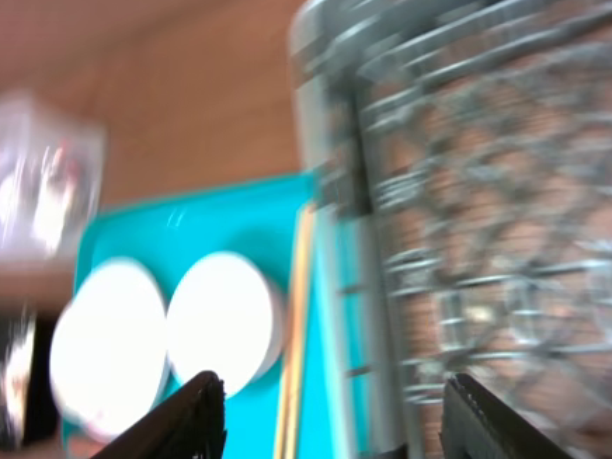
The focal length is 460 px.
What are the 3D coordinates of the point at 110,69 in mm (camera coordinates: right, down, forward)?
(-281, -231, 670)

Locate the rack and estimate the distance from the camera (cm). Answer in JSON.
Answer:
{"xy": [546, 190], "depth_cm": 31.2}

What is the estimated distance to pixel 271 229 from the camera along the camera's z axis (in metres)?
0.451

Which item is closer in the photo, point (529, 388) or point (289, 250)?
point (529, 388)

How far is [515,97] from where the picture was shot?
0.331 m

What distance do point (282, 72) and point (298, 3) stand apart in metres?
0.077

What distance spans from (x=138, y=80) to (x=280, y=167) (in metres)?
0.295

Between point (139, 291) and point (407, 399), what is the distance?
0.328 metres

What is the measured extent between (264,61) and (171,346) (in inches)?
12.21

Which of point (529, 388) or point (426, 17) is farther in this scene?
point (426, 17)

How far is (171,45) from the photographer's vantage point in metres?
0.597

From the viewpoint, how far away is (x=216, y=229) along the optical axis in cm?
49.3

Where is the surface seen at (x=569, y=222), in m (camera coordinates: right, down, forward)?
(0.180, -0.005, 0.301)

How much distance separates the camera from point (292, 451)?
0.393 meters

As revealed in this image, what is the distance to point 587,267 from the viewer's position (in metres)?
0.289

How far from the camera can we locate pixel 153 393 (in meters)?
0.481

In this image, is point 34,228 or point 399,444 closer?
point 399,444

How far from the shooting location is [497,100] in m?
0.337
